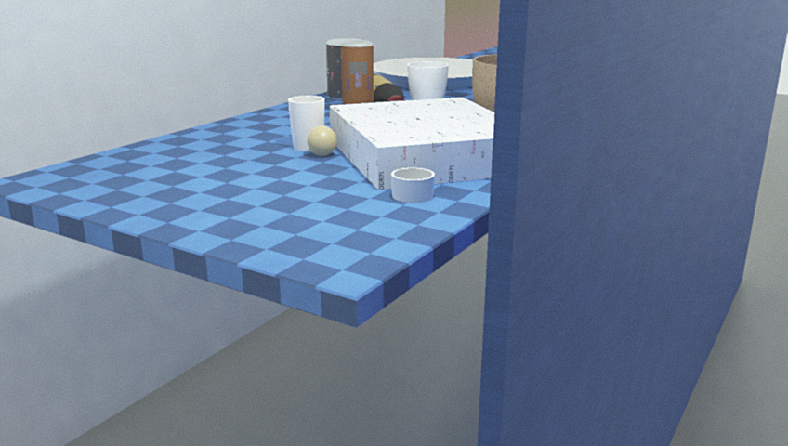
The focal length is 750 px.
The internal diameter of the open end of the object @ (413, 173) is 0.047 m.
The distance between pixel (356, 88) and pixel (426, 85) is 0.131 m.
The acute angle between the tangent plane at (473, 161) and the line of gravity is 0°.
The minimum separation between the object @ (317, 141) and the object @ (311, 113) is 0.007 m.
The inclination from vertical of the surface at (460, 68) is 55°.
